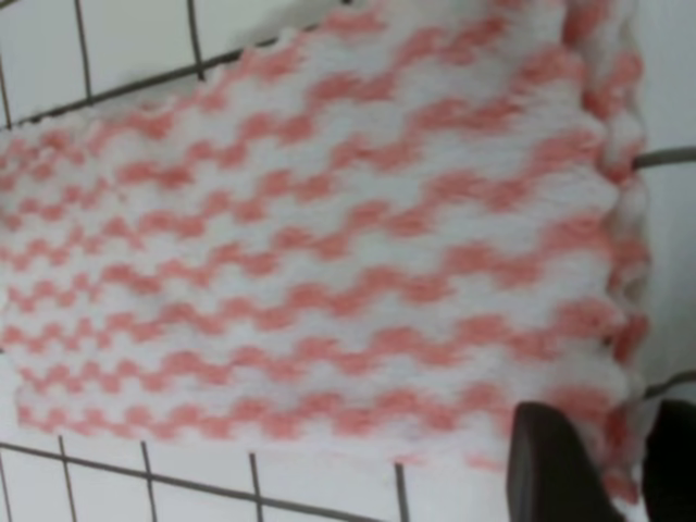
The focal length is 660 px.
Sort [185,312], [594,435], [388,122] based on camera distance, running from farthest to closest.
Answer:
1. [185,312]
2. [388,122]
3. [594,435]

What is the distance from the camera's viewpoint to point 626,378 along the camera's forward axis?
0.11m

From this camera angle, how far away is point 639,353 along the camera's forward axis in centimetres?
12.4

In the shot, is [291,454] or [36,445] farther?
[36,445]

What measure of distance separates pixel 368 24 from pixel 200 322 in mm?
90

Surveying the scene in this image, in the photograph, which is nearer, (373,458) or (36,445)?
(373,458)

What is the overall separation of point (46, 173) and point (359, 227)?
0.396 feet

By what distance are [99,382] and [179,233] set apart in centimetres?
6.2

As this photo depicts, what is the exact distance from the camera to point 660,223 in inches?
4.84

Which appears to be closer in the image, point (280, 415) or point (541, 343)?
point (541, 343)

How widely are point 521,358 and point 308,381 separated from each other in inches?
2.18

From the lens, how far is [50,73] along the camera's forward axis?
8.40 inches

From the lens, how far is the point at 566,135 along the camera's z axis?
126 mm

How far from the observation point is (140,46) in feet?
0.62

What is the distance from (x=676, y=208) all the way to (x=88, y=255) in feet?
0.54

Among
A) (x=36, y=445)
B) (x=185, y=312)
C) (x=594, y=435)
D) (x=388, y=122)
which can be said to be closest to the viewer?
(x=594, y=435)

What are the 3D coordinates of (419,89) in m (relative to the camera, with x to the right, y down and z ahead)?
(0.017, -0.040, 0.140)

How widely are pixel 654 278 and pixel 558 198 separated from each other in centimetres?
2.3

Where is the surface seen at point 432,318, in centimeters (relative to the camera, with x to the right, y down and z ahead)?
(2.1, 0.8, 14.6)

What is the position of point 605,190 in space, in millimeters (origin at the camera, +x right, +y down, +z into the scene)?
(50, -17, 124)

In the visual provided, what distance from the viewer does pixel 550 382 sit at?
132 millimetres

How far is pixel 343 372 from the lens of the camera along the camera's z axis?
0.527ft

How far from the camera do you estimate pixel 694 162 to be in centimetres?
11.8
